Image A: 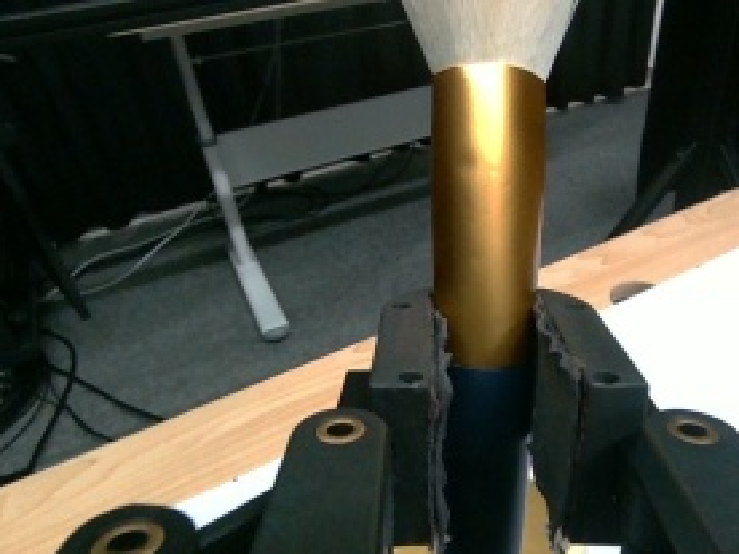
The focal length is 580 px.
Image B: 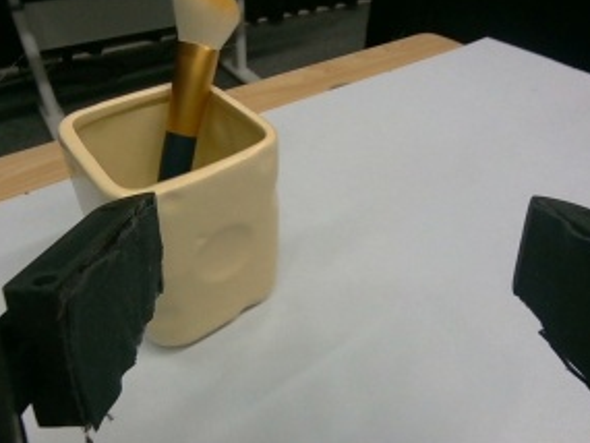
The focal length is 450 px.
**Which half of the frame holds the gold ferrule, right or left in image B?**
Left.

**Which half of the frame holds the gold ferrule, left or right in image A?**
Right.

